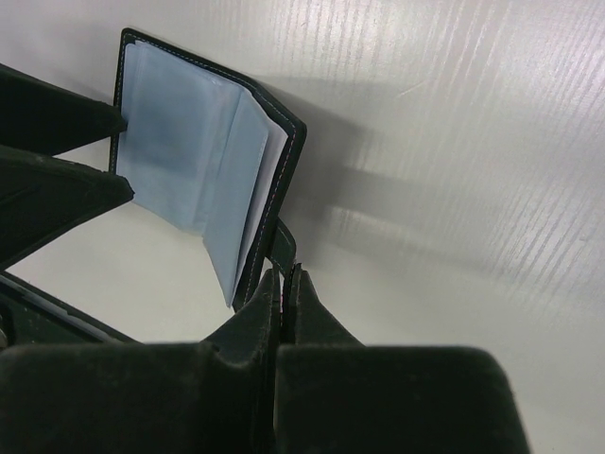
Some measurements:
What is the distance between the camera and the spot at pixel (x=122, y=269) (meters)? The depth is 0.284 meters.
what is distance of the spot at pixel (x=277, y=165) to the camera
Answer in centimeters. Looks like 14.8 centimeters.
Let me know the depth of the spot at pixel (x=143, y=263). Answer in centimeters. Around 27.2 centimeters.
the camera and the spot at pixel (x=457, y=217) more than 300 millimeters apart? nope
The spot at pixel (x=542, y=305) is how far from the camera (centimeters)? I'd estimate 17.5 centimeters.
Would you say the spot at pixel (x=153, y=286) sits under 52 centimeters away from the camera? yep
